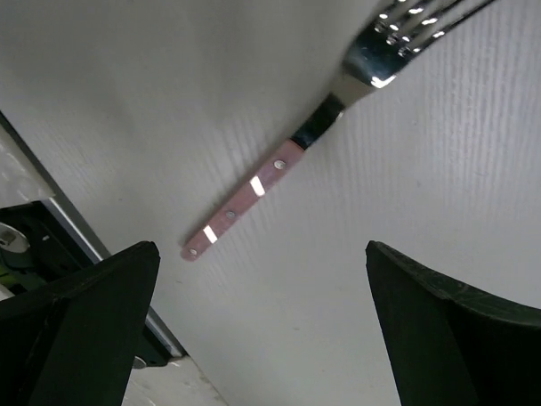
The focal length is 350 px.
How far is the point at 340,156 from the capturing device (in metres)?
0.176

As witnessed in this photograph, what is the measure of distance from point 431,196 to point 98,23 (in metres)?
0.179

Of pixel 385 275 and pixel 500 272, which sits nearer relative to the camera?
pixel 385 275

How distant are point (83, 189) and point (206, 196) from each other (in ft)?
0.261

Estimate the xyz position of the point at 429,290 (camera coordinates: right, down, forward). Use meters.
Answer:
(0.041, 0.023, 0.088)

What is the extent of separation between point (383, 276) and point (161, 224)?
149 millimetres

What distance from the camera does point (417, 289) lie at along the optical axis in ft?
0.314

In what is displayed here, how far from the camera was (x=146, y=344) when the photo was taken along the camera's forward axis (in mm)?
324

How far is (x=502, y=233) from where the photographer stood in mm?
190

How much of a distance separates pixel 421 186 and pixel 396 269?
0.082m

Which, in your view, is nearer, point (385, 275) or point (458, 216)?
point (385, 275)

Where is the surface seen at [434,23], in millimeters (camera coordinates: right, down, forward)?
(63, -69, 134)

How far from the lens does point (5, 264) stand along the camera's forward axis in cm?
27.2

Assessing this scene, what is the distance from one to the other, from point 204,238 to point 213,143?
0.068 metres

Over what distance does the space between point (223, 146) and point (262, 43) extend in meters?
0.055

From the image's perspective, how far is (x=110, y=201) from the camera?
0.219 metres

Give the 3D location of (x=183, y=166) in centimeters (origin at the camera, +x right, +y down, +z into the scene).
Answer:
(-4.8, -2.0, 19.4)

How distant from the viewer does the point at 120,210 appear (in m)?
0.222

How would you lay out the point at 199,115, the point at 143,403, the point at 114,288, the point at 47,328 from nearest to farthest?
the point at 47,328, the point at 114,288, the point at 199,115, the point at 143,403

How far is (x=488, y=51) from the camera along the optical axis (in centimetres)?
13.7

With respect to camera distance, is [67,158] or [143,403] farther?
[143,403]

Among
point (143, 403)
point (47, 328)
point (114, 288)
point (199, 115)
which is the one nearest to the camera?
point (47, 328)

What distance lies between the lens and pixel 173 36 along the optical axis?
0.152 metres
